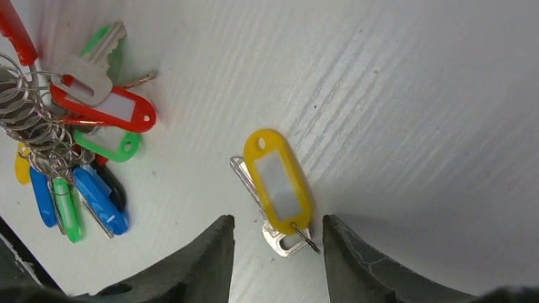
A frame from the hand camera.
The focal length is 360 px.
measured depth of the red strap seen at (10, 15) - 195 mm
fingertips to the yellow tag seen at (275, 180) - 20 mm
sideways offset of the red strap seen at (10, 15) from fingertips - 150 mm left
